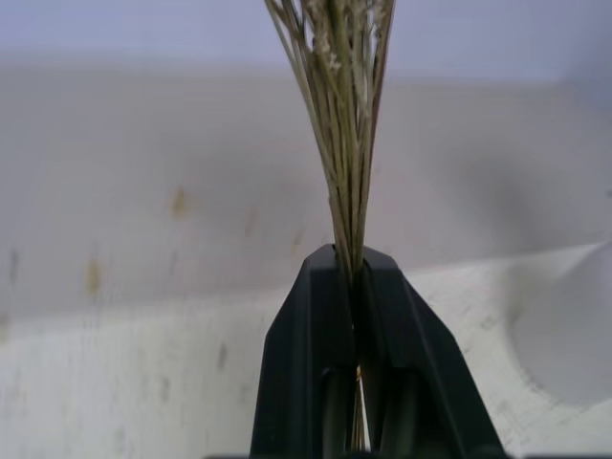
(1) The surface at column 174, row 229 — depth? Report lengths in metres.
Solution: 0.321 metres
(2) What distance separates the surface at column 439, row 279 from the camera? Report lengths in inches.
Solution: 13.5 inches
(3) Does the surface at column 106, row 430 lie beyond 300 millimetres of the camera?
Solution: nope
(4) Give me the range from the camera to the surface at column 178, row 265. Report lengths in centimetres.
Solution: 29.7 centimetres
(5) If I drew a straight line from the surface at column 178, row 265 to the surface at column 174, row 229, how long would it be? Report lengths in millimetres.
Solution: 39 millimetres
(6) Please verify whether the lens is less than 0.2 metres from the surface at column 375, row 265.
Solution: yep
